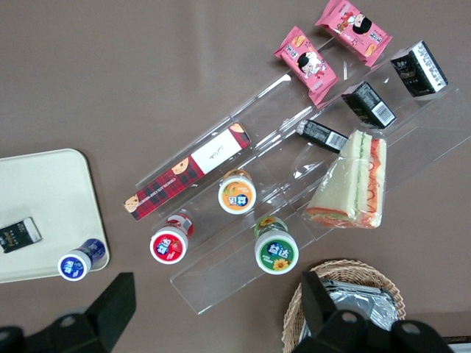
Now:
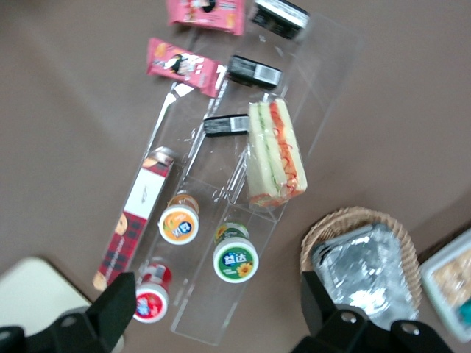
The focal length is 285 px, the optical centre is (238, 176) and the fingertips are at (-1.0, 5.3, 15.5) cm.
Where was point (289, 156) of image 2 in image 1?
[375, 192]
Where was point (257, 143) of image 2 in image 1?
[353, 167]
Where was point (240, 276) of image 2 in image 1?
[272, 268]
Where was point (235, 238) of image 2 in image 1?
[287, 234]
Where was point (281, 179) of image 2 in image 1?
[363, 207]
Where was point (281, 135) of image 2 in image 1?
[374, 171]
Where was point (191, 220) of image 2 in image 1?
[250, 198]
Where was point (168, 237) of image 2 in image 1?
[222, 200]
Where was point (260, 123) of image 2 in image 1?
[359, 151]
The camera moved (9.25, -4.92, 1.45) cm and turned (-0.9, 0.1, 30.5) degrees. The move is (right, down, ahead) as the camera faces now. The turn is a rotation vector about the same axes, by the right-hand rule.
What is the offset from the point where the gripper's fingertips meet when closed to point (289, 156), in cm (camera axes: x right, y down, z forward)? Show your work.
In image 1: (375, 192)
Lens distortion: small
Without the rotation = (375, 192) rotated by (0.9, -0.1, -30.5) degrees = (363, 116)
Parallax in x = 363 - 289 = 74 px
Pixels from centre = 363 - 238 = 125 px
Depth = (focal length * move right - pixels from centre * move ahead) / parallax = (285 * 9.25 - 125 * 1.45) / 74 = (2636.25 - 181.25) / 74 = 2455 / 74 = 33.2 cm
Right of the camera = (x - centre x) * depth / focal length = (289 - 238) * 33.2 / 285 = 5.9 cm
Down from the camera = (y - centre y) * depth / focal length = (156 - 176) * 33.2 / 285 = -2.3 cm
From the fingertips = (right, down, depth) - fingertips = (5.9, -2.3, 33.2) - (-1.0, 5.3, 15.5) = (6.9, -7.6, 17.7) cm
Would closing now pinch that exact spot? no
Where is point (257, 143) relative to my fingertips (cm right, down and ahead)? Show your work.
In image 1: (353, 167)
Lens distortion: small
Without the rotation = (353, 167) rotated by (0.9, -0.1, -30.5) degrees = (331, 106)
Parallax in x = 331 - 257 = 74 px
Pixels from centre = 331 - 238 = 93 px
Depth = (focal length * move right - pixels from centre * move ahead) / parallax = (285 * 9.25 - 93 * 1.45) / 74 = (2636.25 - 134.85) / 74 = 2501.4 / 74 = 33.8 cm
Right of the camera = (x - centre x) * depth / focal length = (257 - 238) * 33.8 / 285 = 2.3 cm
Down from the camera = (y - centre y) * depth / focal length = (143 - 176) * 33.8 / 285 = -3.9 cm
From the fingertips = (right, down, depth) - fingertips = (2.3, -3.9, 33.8) - (-1.0, 5.3, 15.5) = (3.3, -9.2, 18.3) cm
Would closing now pinch that exact spot? no
